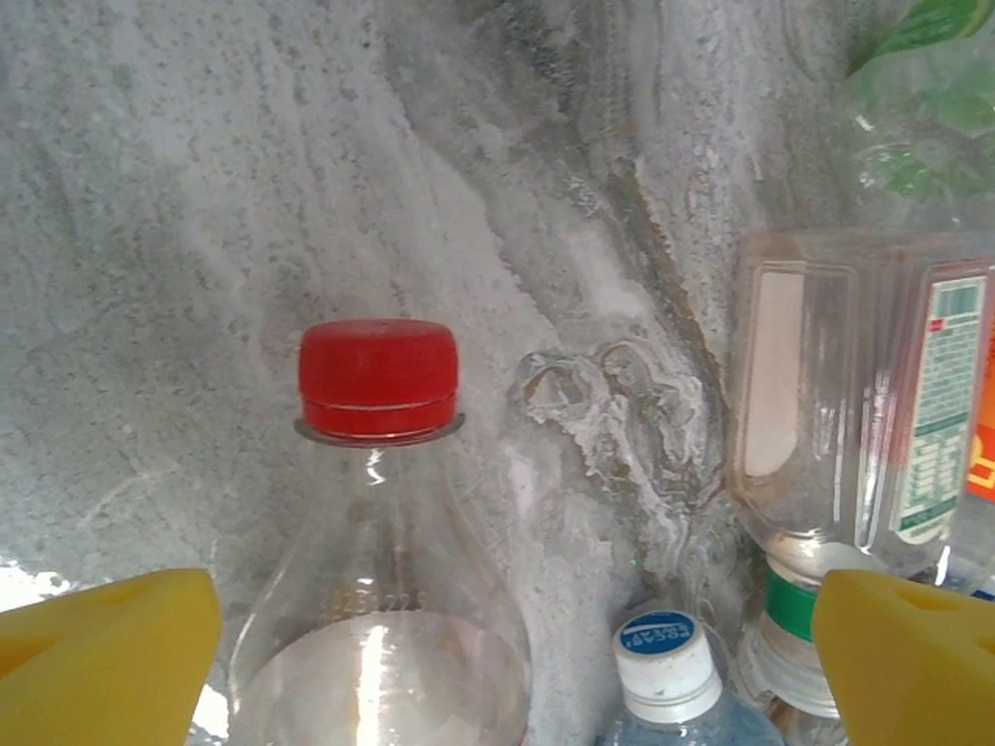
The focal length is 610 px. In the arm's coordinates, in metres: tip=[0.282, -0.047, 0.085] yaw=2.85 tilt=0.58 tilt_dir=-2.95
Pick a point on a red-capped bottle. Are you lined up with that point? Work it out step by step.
Red-capped bottle: pixel (378, 381)
Where the gripper would land: (371, 467)
Error right in the picture: about -0.010 m
Error up in the picture: about 0.031 m
Picture right, in the arm's axes = (cos(yaw), sin(yaw)) = (cos(2.85), sin(2.85)) = (-0.958, 0.287)
Picture up, in the arm's axes = (-sin(yaw), cos(yaw)) = (-0.287, -0.958)
Move = error right * picture right + error up * picture up = -0.010 * (-0.958, 0.287) + 0.031 * (-0.287, -0.958) = (0.001, -0.033) m
Goal = tip + move = (0.282, -0.047) + (0.001, -0.033) = (0.283, -0.080) m
Distance to move = sqrt(0.001^2 + (-0.033)^2) = 0.033 m
Lined up (within 0.02 m)? 0.033 >= 0.02, so no
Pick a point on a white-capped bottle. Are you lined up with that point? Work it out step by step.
White-capped bottle: pixel (664, 653)
Where the gripper would land: (371, 467)
Error right in the picture: about 0.081 m
Error up in the picture: about -0.067 m
Picture right, in the arm's axes = (cos(yaw), sin(yaw)) = (cos(2.85), sin(2.85)) = (-0.958, 0.287)
Picture up, in the arm's axes = (-sin(yaw), cos(yaw)) = (-0.287, -0.958)
Move = error right * picture right + error up * picture up = 0.081 * (-0.958, 0.287) + (-0.067) * (-0.287, -0.958) = (-0.058, 0.087) m
Goal = tip + move = (0.282, -0.047) + (-0.058, 0.087) = (0.224, 0.040) m
Distance to move = sqrt((-0.058)^2 + 0.087^2) = 0.105 m
Lined up (within 0.02 m)? 0.105 >= 0.02, so no
